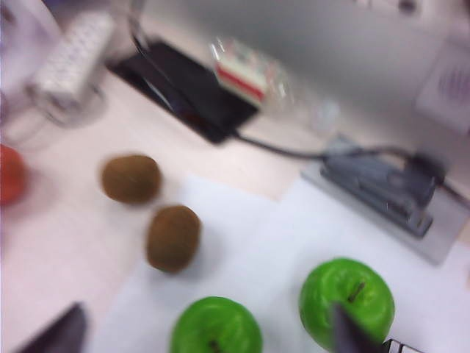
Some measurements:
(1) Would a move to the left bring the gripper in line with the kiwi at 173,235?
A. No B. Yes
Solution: B
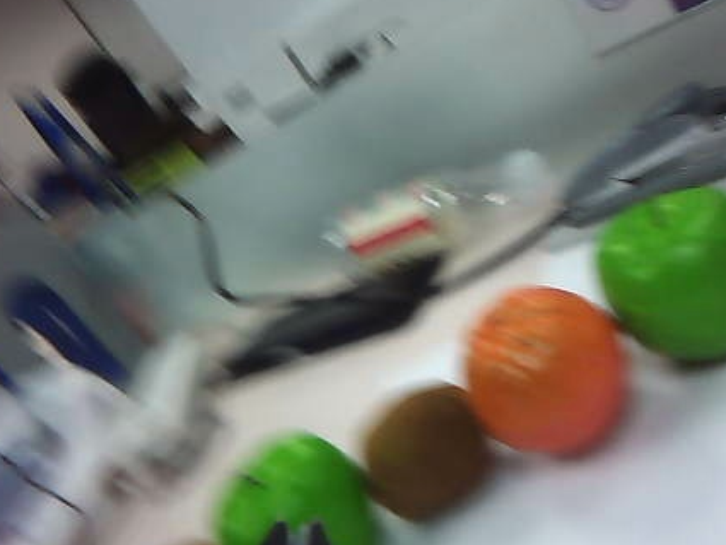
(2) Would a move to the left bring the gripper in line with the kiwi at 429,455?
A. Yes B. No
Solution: B
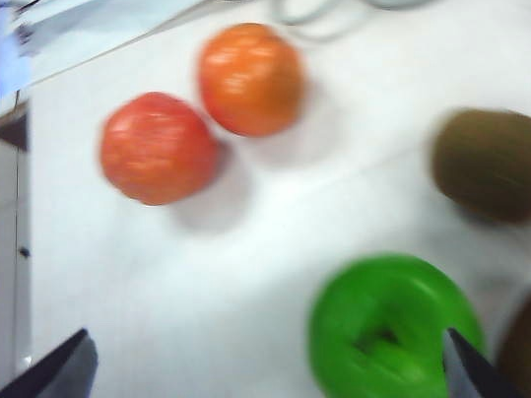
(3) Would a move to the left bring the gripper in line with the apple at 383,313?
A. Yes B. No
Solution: B
